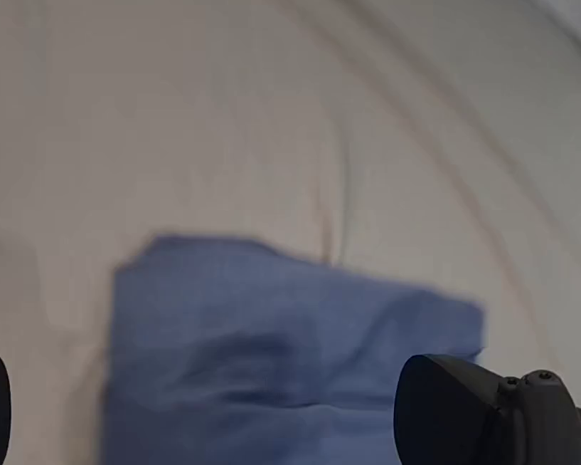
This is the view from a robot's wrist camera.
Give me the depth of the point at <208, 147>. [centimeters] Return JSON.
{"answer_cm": 25.3}
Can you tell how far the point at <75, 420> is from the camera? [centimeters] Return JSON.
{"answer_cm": 15.9}
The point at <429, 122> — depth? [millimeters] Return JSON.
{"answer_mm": 382}
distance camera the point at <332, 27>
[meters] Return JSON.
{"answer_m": 0.387}
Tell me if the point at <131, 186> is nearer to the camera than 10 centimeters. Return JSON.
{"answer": false}
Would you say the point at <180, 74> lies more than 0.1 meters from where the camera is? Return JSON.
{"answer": true}
